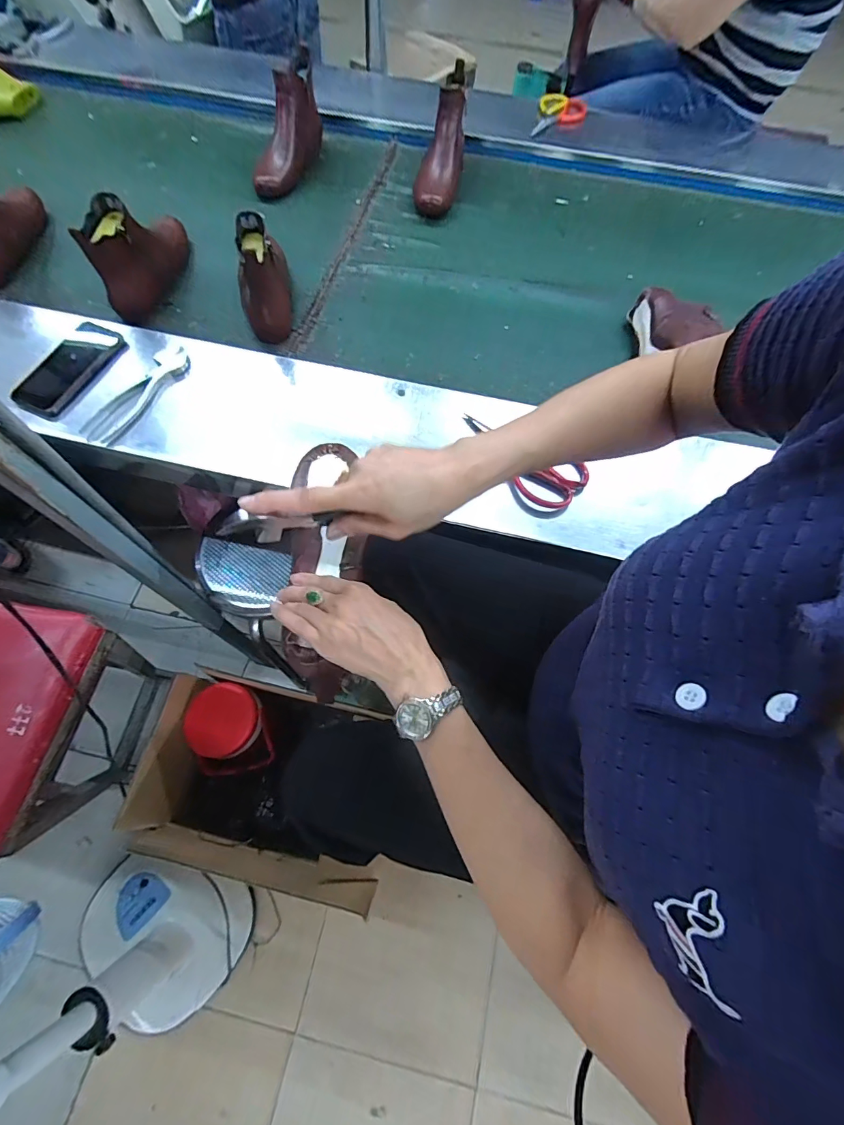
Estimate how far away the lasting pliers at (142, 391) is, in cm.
65.0
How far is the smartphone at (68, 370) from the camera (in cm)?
67.6
